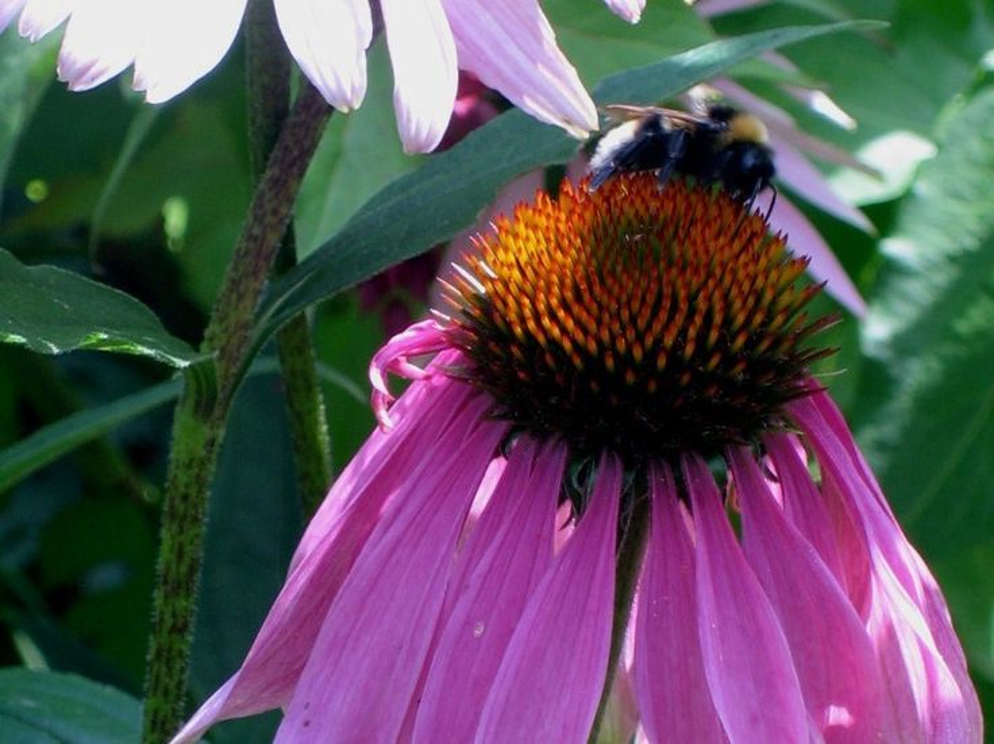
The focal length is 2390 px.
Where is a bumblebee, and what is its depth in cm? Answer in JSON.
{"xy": [688, 147], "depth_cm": 23.0}
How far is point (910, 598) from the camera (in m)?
0.194
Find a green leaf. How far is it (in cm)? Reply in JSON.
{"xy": [485, 173], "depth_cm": 20.1}
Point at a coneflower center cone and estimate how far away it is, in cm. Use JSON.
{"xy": [636, 320], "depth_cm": 20.2}
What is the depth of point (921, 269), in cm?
26.2
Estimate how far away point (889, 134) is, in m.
0.291
